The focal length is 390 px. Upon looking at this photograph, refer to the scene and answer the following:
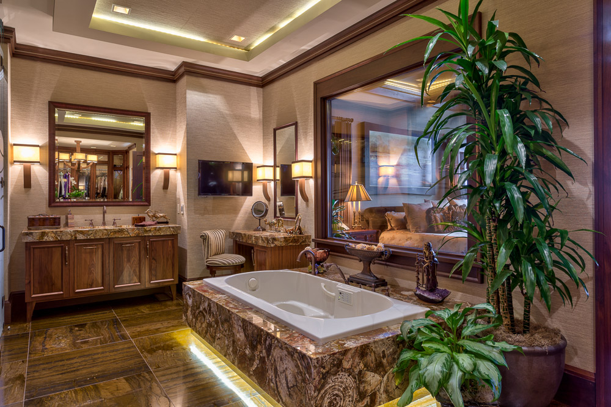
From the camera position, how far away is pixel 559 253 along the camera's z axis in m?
2.00

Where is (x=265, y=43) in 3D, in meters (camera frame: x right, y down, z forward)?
(-0.46, -1.83, 4.40)

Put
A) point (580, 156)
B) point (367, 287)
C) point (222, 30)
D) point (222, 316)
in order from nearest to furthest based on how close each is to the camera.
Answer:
1. point (580, 156)
2. point (222, 316)
3. point (367, 287)
4. point (222, 30)

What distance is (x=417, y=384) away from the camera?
6.12 ft

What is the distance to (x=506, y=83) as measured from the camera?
2600 mm

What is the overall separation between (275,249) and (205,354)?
145 centimetres

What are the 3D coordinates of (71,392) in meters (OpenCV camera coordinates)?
(-1.49, 1.20, 2.45)

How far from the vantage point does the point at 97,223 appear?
4.68 m

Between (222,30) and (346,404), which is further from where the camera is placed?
(222,30)

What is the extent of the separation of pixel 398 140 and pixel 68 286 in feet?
12.0

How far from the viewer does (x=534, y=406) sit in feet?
6.70

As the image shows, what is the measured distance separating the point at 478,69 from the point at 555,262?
44.4 inches

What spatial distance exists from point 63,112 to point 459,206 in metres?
4.41

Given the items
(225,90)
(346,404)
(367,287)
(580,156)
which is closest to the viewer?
(346,404)

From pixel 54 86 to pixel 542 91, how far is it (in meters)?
4.84

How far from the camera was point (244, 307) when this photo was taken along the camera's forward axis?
102 inches

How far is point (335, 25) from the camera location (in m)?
3.69

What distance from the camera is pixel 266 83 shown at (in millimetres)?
5332

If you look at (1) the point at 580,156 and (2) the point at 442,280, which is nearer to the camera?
(1) the point at 580,156

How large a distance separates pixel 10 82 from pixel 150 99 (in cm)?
144

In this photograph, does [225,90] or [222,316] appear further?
[225,90]

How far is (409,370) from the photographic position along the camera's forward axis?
212 centimetres

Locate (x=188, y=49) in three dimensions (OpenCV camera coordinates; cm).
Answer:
(-133, -175, 438)
